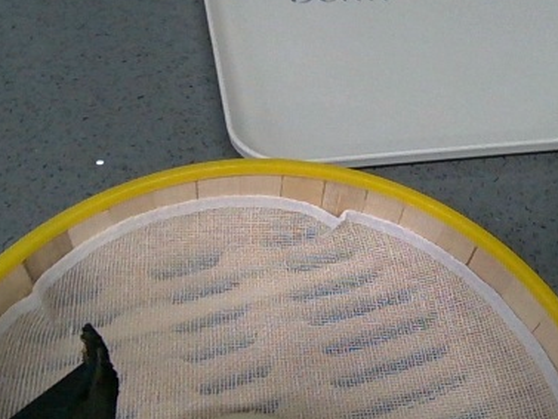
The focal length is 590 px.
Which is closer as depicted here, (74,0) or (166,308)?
(166,308)

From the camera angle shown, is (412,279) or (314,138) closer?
(412,279)

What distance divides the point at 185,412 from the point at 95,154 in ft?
0.57

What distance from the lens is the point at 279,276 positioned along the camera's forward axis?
9.69 inches

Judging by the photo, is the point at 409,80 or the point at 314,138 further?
the point at 409,80

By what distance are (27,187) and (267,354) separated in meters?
0.17

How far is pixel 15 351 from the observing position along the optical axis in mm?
207

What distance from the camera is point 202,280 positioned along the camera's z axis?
0.24 metres

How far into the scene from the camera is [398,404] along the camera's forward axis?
0.21 m

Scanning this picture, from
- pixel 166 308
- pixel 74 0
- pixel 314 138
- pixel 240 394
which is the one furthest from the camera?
pixel 74 0

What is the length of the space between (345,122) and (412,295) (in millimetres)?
146

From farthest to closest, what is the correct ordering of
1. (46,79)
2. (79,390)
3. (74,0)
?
(74,0) > (46,79) > (79,390)

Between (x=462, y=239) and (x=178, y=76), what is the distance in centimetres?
22.6

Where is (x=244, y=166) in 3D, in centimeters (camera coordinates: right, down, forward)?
(-1.3, -1.7, 23.8)

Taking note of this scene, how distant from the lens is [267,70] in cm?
39.1

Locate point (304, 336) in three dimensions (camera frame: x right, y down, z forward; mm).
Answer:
(10, 50, 228)

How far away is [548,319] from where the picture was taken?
0.661ft

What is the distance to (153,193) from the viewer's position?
230 millimetres

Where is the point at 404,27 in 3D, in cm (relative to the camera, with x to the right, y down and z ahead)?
(9.4, -13.5, 44.6)

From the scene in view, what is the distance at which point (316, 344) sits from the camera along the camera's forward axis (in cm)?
22.7

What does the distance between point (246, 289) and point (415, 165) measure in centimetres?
14.2

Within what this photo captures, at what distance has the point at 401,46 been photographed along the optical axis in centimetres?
42.6

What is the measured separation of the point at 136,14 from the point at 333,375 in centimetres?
32.0
